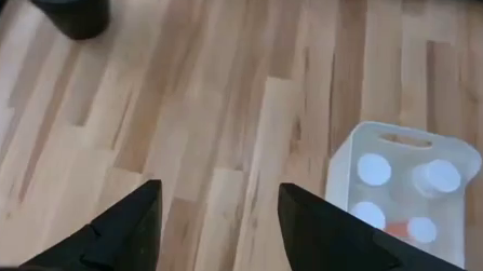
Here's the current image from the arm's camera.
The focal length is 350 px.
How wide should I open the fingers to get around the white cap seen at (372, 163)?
Best guess: 3.5 centimeters.
